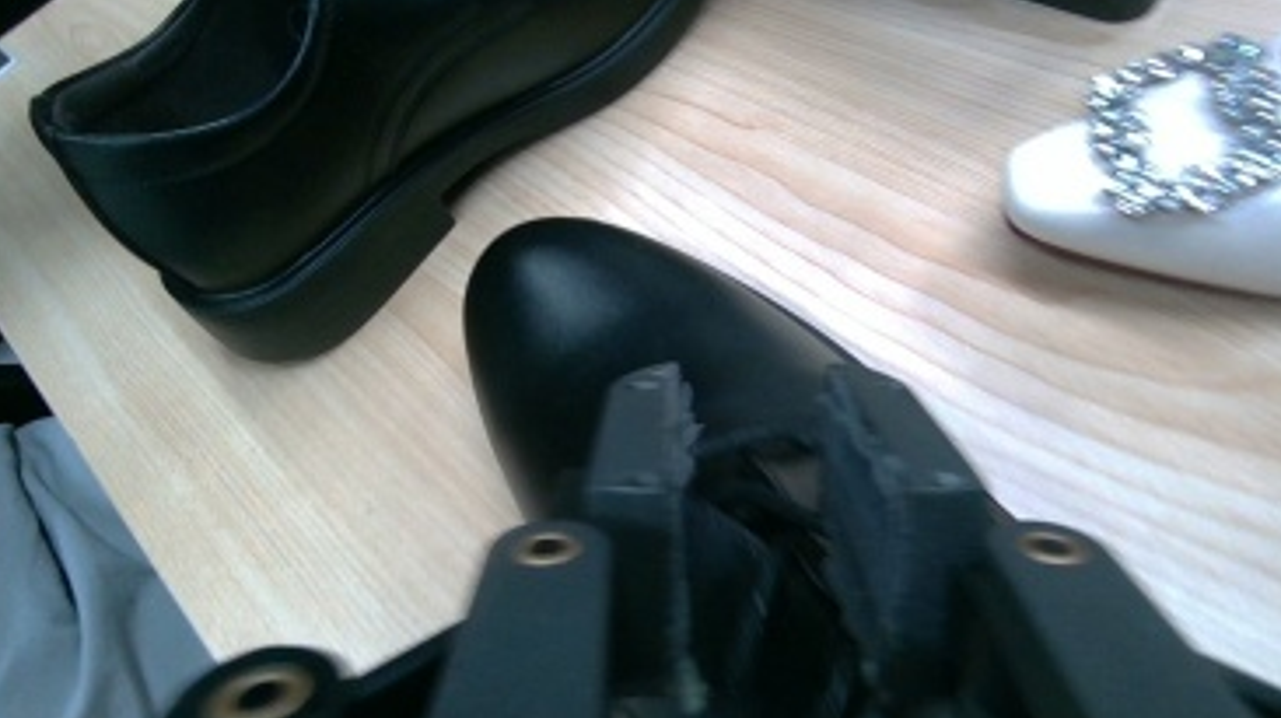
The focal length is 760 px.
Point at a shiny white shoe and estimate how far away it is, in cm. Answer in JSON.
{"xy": [1240, 173], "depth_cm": 18.3}
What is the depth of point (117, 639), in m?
0.245
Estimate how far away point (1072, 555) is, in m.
0.069
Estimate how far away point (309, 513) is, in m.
0.252
